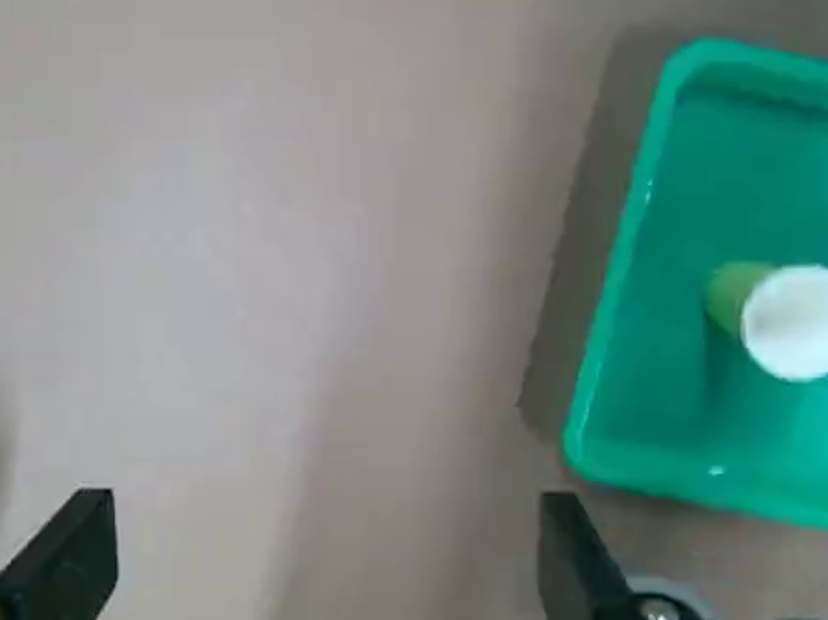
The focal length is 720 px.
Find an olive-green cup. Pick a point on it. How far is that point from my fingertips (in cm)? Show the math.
Where the fingertips would meet: at (332, 502), depth ≈ 15.6 cm
Olive-green cup: at (791, 317), depth ≈ 45.2 cm
Forward = object depth − fingertip depth = 45.2 − 15.6 = 29.6 cm
Right of the fingertips ≈ 27.5 cm
Down from the fingertips ≈ -2.0 cm
Distance = √(forward² + right² + down²) = √(29.6² + 27.5² + (-2.0)²) = 40.5 cm
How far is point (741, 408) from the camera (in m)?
0.560
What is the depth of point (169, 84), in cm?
53.9
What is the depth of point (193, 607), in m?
0.615
